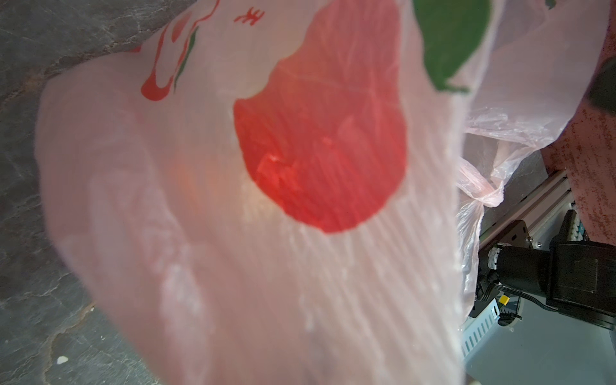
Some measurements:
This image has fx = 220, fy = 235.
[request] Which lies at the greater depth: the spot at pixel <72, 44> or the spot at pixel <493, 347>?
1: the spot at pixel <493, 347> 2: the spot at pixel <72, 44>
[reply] 1
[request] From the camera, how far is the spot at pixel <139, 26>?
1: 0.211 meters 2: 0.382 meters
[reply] 1
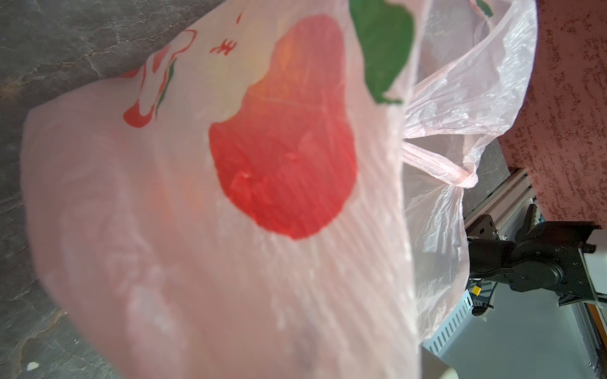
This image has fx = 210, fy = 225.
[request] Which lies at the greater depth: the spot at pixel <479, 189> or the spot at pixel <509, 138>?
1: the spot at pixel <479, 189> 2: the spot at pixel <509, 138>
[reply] 2
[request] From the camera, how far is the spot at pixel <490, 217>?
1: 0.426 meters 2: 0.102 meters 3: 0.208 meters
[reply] 1
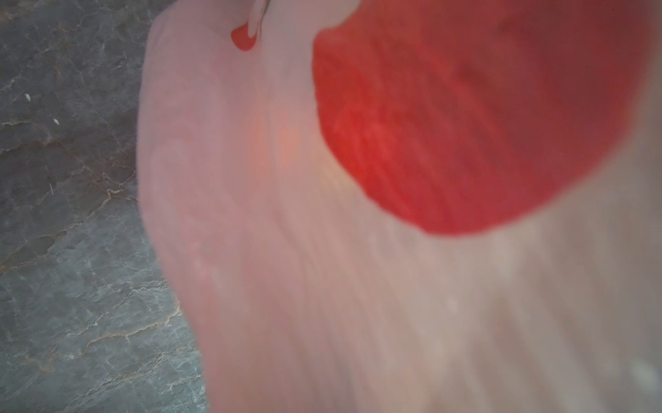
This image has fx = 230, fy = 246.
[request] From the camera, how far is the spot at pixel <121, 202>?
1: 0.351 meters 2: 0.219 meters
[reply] 2
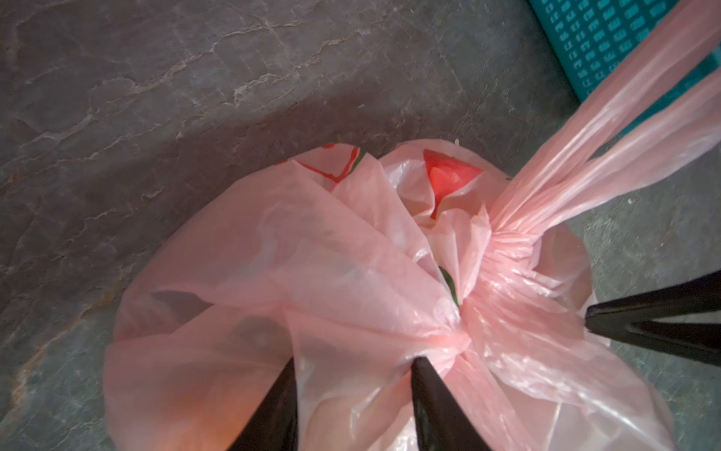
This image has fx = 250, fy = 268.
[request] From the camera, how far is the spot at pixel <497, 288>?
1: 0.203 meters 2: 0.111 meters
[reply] 2
